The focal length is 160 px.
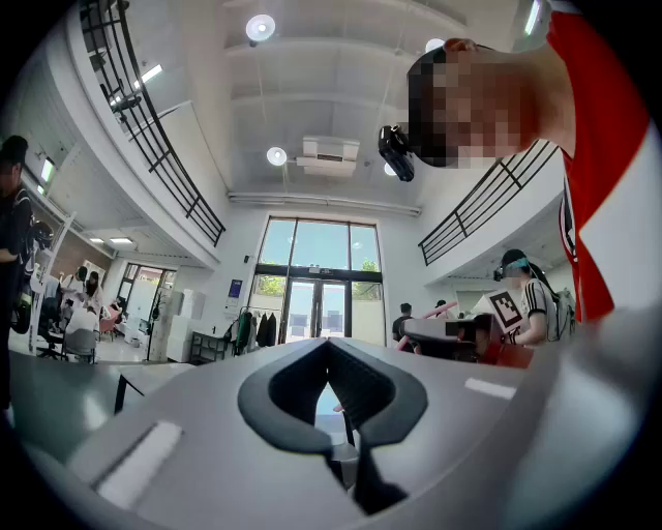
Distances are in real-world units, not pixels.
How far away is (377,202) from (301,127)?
326.9cm

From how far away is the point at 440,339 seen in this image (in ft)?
0.518

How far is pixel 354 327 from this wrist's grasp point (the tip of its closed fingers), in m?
4.204

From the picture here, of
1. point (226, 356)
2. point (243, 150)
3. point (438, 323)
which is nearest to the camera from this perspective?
point (438, 323)

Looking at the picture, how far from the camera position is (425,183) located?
14.435 feet

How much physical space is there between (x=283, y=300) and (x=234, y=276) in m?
1.502

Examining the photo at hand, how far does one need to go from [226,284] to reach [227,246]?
3.864 ft

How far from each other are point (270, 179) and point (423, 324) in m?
6.338

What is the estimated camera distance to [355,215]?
509.2cm

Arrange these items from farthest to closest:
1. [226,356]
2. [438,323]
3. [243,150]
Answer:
1. [243,150]
2. [226,356]
3. [438,323]

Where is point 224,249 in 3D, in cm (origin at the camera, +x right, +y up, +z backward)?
(-307.1, 37.4, -413.7)

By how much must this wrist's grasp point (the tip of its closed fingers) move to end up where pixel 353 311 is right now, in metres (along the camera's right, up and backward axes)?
(0.654, -1.259, -3.985)

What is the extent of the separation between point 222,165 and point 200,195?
137.5 centimetres

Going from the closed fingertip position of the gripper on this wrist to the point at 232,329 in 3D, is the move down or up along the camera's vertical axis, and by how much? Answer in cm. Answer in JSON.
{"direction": "down", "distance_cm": 148.2}

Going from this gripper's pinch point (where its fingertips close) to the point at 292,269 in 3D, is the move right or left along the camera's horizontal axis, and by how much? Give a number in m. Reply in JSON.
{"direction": "left", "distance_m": 1.045}

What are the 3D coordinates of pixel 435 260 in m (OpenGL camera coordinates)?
(3.131, 0.066, -4.049)

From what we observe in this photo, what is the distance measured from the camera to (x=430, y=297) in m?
4.139

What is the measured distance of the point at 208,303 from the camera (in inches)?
136.35

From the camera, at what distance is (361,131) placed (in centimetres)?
371.5

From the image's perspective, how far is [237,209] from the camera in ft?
15.734

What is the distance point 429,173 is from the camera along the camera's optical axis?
409.9 cm

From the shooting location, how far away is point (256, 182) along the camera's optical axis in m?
5.170

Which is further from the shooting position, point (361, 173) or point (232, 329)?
point (361, 173)

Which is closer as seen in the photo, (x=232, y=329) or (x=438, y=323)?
(x=438, y=323)

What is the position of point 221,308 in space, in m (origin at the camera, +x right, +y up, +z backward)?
(-2.720, -1.184, -3.453)

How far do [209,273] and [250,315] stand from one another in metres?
1.847

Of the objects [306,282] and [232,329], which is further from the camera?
[306,282]
